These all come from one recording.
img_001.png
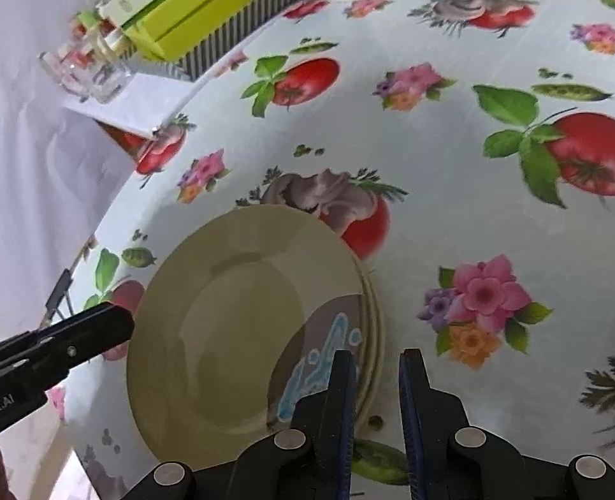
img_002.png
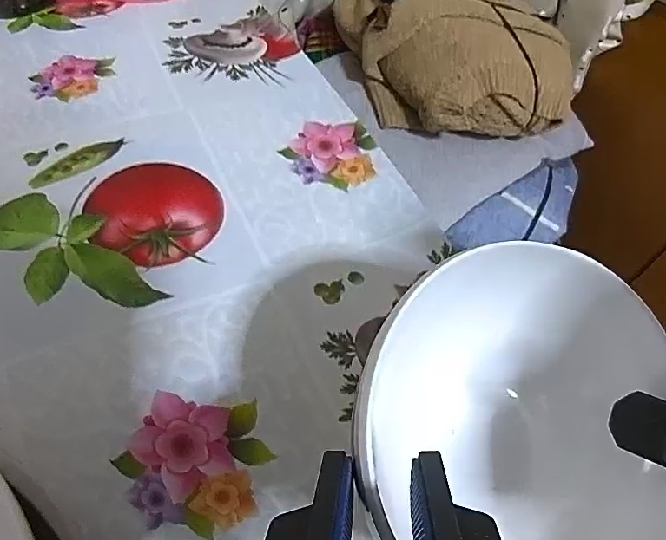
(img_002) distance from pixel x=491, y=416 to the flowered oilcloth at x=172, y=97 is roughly 25.1 centimetres
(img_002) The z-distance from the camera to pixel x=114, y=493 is 16.5 centimetres.
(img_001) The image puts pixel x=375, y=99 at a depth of 27.3 centimetres.
